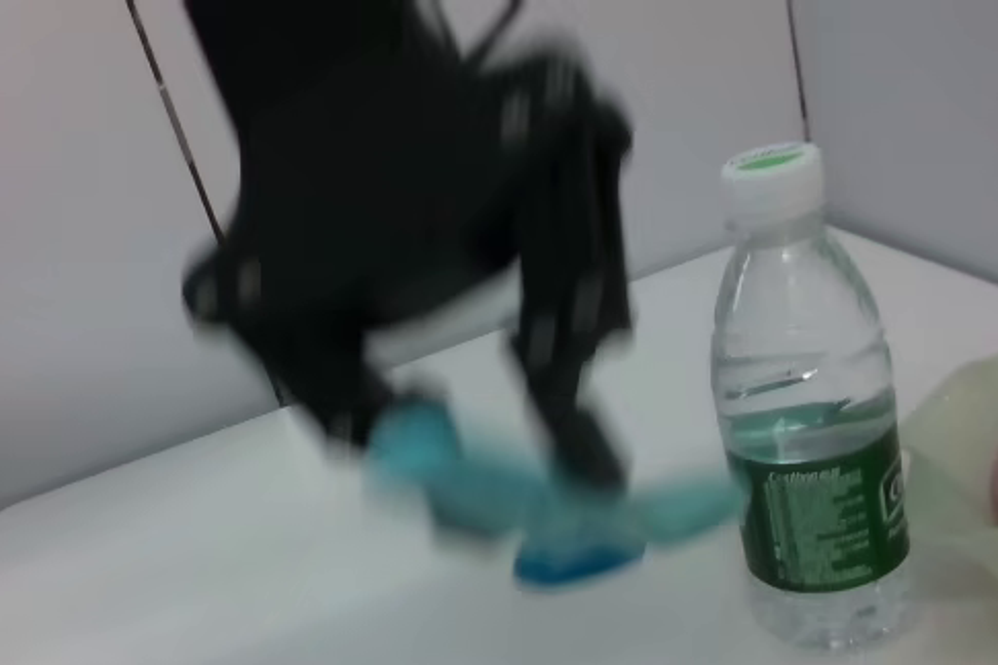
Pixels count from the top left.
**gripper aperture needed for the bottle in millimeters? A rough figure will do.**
57 mm

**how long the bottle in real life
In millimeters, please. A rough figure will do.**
179 mm

